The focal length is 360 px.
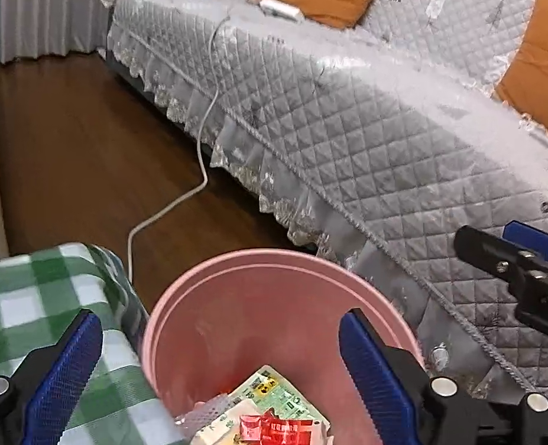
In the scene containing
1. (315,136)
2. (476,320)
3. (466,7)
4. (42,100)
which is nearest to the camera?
(476,320)

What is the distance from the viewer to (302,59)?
2.004 feet

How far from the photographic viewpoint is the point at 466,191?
447 millimetres

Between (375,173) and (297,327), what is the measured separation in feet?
0.91

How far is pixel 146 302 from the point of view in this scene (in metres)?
0.61

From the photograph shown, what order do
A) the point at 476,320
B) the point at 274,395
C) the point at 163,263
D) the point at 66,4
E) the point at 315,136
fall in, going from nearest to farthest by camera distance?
the point at 274,395 → the point at 476,320 → the point at 315,136 → the point at 163,263 → the point at 66,4

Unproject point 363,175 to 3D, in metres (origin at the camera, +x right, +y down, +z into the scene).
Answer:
(0.146, -0.075, 0.575)

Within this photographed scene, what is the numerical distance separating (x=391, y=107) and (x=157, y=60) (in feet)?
2.63

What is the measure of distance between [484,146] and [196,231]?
60.1 cm

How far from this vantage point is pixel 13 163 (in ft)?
2.68

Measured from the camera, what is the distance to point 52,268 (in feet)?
0.79

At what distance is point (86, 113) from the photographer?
1142mm

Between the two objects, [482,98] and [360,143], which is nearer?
[360,143]

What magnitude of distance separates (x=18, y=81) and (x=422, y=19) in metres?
1.70

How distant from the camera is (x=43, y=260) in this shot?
9.60 inches

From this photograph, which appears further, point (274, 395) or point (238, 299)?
point (274, 395)

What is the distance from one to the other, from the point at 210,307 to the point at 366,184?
1.109 ft

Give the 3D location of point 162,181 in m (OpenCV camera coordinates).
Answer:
(-0.290, -0.109, 0.921)

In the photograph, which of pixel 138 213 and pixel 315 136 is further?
pixel 138 213

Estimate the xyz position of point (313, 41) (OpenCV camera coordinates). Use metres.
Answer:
(0.097, -0.400, 0.736)

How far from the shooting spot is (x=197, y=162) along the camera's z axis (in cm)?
102.9

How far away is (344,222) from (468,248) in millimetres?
464

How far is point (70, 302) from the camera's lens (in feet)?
0.74
